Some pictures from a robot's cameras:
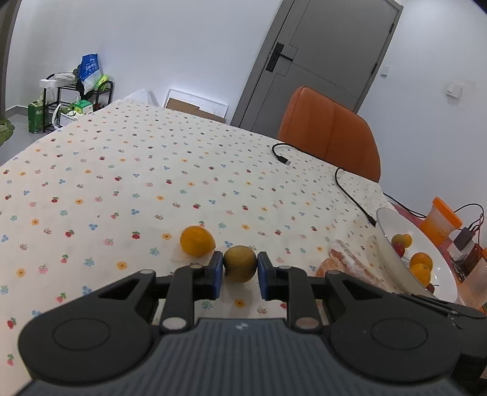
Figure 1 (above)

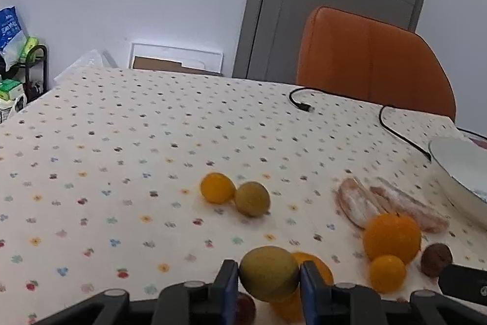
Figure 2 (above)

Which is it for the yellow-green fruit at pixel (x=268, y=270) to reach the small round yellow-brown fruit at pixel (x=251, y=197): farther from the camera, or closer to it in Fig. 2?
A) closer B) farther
B
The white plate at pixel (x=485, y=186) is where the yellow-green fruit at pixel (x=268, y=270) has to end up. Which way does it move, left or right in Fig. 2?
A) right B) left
A
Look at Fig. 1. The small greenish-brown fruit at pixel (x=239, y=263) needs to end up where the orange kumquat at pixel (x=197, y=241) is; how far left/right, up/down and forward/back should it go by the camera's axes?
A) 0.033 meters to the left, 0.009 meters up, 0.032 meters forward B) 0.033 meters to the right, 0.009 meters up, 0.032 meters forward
A
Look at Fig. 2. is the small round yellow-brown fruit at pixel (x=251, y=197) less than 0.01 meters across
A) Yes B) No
B
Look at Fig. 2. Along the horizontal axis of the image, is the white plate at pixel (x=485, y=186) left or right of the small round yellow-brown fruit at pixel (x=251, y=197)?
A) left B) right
B
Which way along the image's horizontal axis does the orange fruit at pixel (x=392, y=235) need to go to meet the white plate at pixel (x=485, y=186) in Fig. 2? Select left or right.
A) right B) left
A
